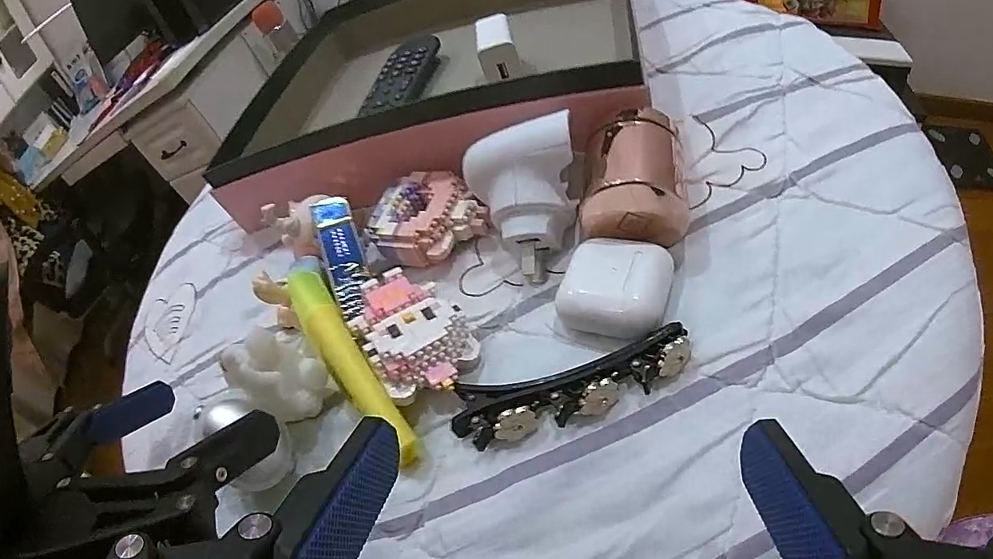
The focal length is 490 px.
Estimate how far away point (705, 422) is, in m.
0.17
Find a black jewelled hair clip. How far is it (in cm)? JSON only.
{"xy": [577, 395], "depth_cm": 17.2}
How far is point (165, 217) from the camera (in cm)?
143.2
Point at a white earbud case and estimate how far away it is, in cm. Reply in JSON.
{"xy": [617, 287], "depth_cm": 18.6}
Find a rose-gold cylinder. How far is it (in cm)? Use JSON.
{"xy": [637, 183], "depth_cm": 19.0}
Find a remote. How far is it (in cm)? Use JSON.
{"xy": [405, 75], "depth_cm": 32.0}
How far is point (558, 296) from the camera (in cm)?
19.4
